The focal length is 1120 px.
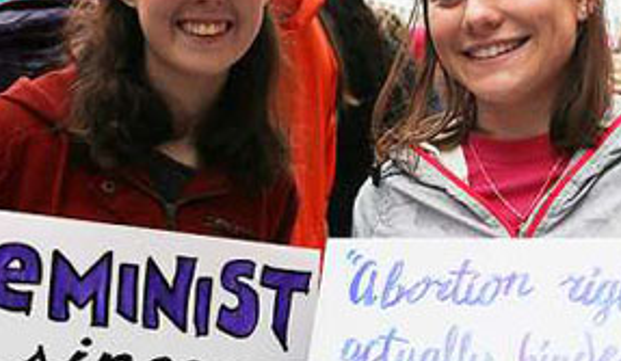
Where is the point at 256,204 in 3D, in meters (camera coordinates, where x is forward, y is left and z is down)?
(2.22, 0.11, 0.05)

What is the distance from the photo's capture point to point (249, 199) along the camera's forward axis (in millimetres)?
2214

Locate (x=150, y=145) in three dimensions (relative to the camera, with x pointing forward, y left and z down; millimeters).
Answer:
(2114, 303, -65)

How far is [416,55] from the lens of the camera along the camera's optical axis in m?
3.12

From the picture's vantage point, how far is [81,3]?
2.32 meters

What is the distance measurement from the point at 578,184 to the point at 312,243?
1.32 metres

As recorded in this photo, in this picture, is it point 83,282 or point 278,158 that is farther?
point 278,158

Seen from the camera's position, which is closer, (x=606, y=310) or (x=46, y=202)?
(x=606, y=310)

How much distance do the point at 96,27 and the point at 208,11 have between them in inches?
10.2

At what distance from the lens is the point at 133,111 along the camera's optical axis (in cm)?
209

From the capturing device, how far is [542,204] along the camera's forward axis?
6.07 ft

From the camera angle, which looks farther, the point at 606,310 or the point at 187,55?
the point at 187,55

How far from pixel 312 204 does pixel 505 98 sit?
5.02 feet

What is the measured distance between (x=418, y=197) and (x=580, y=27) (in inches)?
16.7

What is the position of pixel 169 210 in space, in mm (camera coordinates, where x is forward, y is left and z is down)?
(2090, 264, 57)

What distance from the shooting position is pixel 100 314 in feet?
6.16

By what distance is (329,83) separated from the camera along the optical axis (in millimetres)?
3725

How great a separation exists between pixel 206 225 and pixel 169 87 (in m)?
0.29

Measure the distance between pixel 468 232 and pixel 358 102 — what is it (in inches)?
89.4

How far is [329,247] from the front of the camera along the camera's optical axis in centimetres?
186

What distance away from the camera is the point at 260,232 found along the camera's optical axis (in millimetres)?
2209
